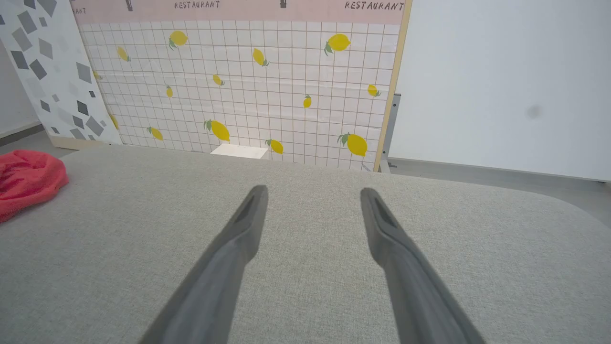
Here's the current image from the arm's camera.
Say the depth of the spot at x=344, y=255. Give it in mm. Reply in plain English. 266 mm or so.
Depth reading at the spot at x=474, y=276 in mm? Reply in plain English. I'd estimate 244 mm.
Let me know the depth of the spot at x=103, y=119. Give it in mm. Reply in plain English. The camera is 1140 mm from the spot at x=103, y=119.
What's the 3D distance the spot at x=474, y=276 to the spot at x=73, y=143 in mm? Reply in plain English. approx 1844 mm
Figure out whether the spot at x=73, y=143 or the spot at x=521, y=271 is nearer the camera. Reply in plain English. The spot at x=521, y=271 is in front.
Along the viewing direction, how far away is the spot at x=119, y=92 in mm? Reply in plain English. The camera is 1039 mm from the spot at x=119, y=92.
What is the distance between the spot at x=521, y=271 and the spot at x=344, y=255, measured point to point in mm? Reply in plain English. They're about 195 mm apart.
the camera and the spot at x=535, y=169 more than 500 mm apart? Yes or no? Yes
